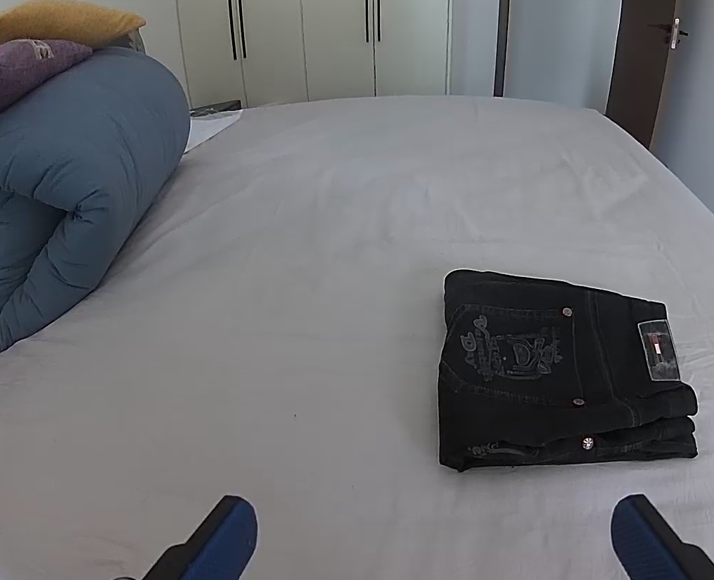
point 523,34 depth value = 2.60m.
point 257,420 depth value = 0.43m.
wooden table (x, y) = No wooden table visible.
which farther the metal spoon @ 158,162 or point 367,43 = Can't see any metal spoon.
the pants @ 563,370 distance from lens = 0.39m.
